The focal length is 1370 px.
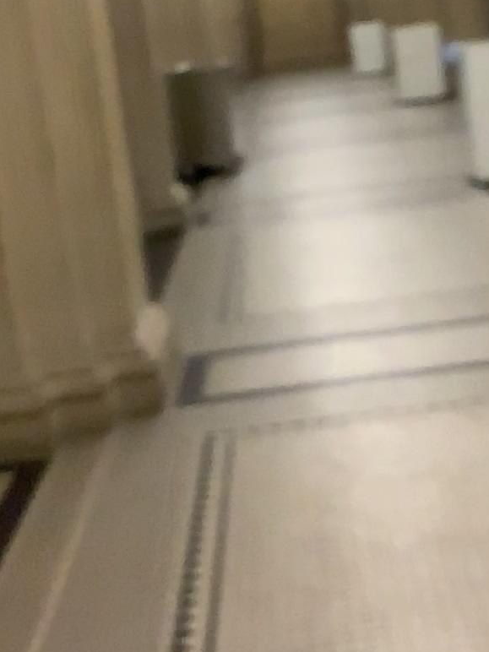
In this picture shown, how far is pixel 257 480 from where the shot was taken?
14.0 ft

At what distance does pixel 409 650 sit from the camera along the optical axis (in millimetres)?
3068

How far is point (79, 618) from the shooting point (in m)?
3.49

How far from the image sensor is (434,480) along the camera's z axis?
406 cm

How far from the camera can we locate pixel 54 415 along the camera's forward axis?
200 inches
